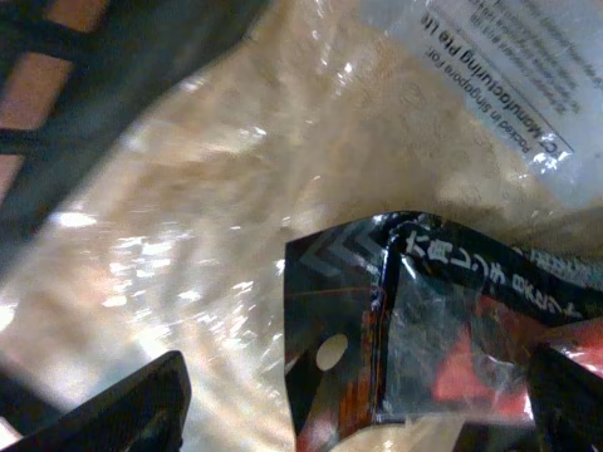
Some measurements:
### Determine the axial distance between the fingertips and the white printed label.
5.2 cm.

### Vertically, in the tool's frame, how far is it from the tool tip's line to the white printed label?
Up by 5.5 cm.

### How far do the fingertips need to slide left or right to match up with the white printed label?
Right by 5.9 cm.

